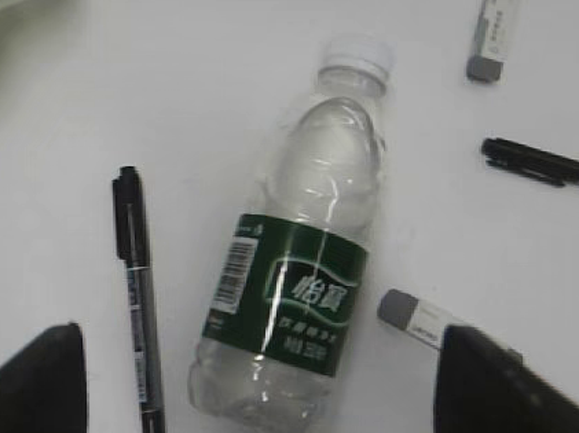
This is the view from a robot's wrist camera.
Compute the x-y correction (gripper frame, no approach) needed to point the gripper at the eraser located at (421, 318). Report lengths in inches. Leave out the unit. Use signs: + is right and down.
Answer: [3, 3]
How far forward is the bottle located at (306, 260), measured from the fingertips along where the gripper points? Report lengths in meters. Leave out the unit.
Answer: 0.14
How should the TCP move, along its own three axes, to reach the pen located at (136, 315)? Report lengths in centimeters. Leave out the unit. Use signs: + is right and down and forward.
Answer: [-5, 9, 17]
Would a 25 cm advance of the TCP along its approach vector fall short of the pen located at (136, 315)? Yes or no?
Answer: no
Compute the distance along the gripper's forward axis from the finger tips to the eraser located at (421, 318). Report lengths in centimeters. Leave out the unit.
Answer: 17
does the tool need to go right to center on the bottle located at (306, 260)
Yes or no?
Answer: yes
